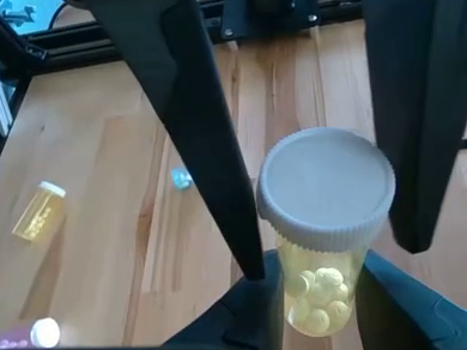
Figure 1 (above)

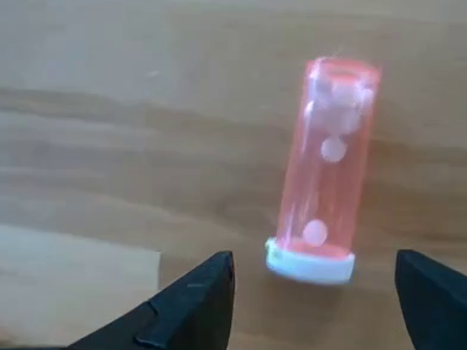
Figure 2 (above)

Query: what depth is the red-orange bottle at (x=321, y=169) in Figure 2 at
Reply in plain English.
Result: I'd say 12.8 cm.
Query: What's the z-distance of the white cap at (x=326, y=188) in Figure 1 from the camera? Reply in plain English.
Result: Somewhere near 7.5 cm.
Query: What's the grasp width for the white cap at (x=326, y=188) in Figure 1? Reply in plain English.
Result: Approximately 2.6 cm.
